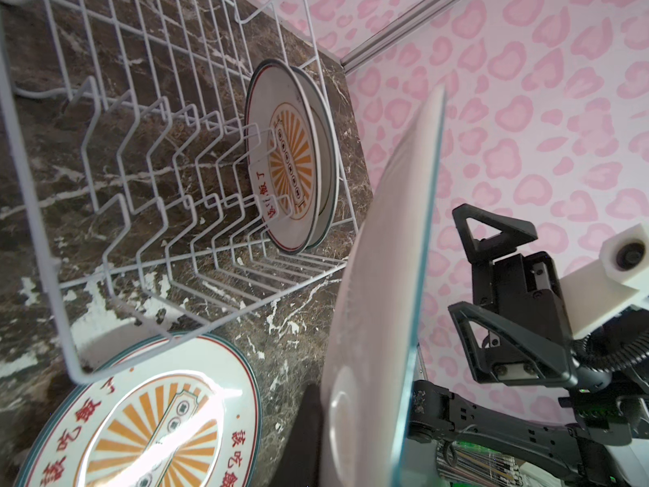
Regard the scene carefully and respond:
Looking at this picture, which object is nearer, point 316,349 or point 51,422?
point 51,422

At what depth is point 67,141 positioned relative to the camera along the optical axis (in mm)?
249

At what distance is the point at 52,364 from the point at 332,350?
0.857 ft

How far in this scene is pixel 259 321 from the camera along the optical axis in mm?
379

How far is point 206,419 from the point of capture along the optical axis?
0.952 feet

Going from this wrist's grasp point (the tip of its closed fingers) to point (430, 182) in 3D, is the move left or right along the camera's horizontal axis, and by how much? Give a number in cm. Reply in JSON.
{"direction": "right", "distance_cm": 2.3}

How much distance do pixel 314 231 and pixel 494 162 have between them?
1.911ft

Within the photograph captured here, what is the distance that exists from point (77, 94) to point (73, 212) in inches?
4.16

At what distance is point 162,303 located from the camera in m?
0.286

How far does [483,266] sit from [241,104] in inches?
15.51

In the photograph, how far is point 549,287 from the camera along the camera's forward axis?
9.21 inches

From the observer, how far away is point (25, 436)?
0.200 m

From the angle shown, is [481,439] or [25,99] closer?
[25,99]

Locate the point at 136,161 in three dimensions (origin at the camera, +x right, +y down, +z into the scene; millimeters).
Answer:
(-197, -80, 292)

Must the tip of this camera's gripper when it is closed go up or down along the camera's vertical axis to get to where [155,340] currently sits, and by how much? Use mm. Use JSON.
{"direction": "down", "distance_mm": 32}

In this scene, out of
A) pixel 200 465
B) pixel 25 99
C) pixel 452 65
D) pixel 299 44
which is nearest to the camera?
pixel 25 99

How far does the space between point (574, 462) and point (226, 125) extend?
0.708 metres

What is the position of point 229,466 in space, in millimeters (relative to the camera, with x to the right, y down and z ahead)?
(-101, 224, 295)

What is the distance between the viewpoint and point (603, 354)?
0.779 ft

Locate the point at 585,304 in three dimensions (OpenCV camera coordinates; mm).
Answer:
(206, 45, 209)

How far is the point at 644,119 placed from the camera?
0.508 m

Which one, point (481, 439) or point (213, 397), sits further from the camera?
point (481, 439)

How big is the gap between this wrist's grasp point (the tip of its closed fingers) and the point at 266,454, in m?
0.332

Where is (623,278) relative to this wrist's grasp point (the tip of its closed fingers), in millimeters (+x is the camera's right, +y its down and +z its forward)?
(201, -29, 85)

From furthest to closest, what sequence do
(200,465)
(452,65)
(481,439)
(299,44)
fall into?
(452,65) → (299,44) → (481,439) → (200,465)

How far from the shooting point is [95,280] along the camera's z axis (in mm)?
247

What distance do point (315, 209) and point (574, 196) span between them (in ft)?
2.109
